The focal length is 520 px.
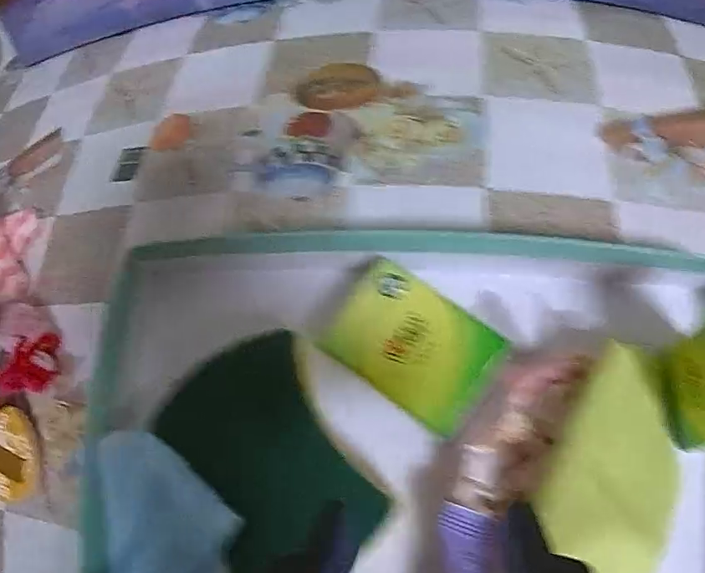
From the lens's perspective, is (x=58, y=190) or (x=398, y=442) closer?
(x=398, y=442)

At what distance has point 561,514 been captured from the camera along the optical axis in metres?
0.149

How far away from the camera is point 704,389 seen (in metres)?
0.156

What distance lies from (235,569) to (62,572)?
0.424 ft

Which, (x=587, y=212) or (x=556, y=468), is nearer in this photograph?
(x=556, y=468)

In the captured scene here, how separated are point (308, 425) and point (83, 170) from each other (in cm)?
24.7

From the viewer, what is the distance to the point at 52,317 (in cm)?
27.2

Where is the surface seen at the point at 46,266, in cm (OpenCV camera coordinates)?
(-19.5, -2.1, 28.7)

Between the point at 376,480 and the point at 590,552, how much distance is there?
0.308 feet

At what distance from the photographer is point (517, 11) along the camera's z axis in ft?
0.984

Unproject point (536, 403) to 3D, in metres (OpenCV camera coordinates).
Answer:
(0.071, 0.045, 0.187)

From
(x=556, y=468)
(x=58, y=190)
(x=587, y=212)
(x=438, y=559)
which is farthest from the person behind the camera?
(x=58, y=190)

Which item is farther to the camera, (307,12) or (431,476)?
(307,12)

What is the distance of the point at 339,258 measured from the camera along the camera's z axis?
23.6 centimetres

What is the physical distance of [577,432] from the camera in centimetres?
16.7

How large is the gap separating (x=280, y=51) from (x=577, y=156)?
0.650 feet

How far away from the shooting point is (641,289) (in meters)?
0.216

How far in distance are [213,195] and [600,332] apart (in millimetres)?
212

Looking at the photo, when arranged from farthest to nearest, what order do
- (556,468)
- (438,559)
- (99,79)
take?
(99,79), (438,559), (556,468)

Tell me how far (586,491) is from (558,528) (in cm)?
1.8

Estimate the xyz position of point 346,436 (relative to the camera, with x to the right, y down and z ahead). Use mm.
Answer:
(-3, 64, 213)

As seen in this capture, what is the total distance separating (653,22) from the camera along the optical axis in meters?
0.285

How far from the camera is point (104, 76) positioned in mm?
348
